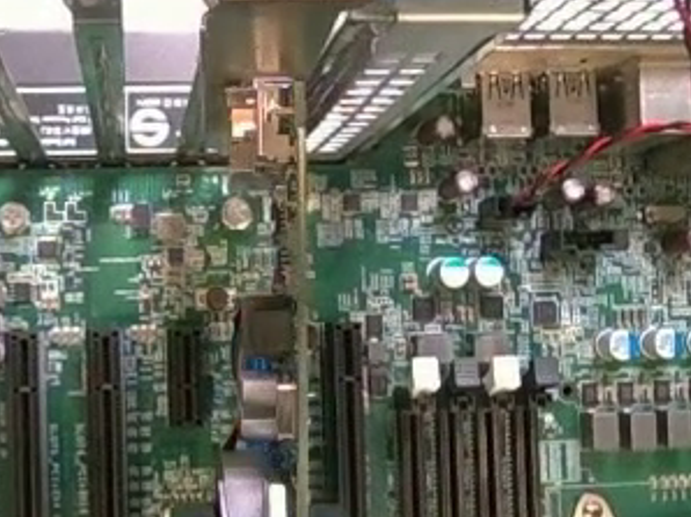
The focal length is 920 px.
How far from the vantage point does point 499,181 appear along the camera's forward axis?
0.257 metres

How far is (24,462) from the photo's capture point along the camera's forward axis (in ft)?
0.718

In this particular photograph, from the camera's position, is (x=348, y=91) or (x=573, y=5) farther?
(x=573, y=5)

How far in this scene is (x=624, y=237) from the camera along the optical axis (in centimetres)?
26.4

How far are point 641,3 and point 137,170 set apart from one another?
123 mm

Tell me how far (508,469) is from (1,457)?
0.132 m

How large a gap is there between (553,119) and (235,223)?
8.5cm

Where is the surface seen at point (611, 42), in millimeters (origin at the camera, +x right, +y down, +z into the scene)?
(61, -50, 228)

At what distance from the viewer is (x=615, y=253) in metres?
0.264

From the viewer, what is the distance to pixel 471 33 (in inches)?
5.84

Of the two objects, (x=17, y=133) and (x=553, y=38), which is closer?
(x=17, y=133)

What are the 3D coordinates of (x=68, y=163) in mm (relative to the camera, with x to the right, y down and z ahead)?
(-72, -25, 231)

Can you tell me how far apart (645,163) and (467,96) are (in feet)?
0.184

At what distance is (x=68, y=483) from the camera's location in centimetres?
22.4

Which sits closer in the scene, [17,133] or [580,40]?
[17,133]

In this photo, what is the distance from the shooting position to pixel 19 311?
0.226 meters

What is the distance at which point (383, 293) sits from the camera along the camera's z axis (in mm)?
248

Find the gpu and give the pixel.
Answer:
[253, 402]
